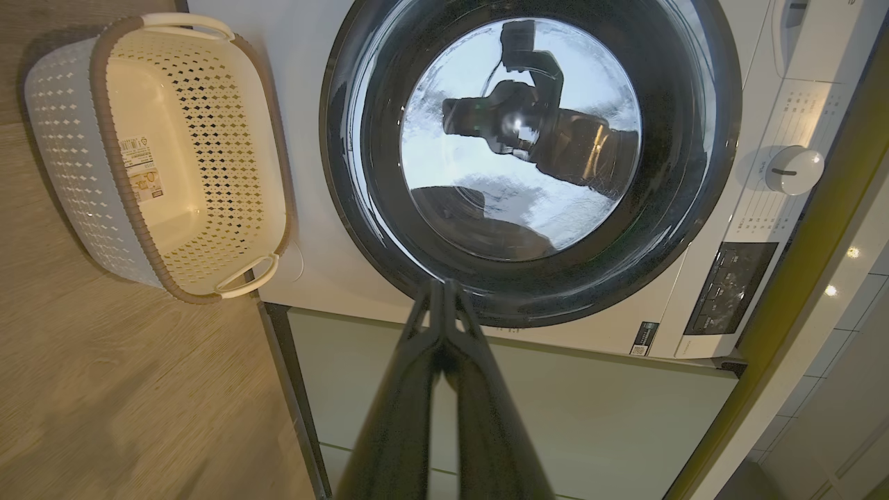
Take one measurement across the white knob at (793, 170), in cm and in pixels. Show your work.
Physical size ≈ 5.4 cm
Edge pixels: (786, 194), (802, 146)
Size in the image = √((802 - 786)² + (194 - 146)²) = 51 px
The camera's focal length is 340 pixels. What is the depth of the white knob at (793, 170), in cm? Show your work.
Depth = focal length · physical size / size in the image = 340 · 5.4 / 51 = 36.0 cm
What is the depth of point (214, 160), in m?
0.496
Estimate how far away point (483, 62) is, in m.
0.410
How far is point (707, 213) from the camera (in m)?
0.375
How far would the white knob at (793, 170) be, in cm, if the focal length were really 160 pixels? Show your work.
Depth = focal length · physical size / size in the image = 160 · 5.4 / 51 = 16.9 cm
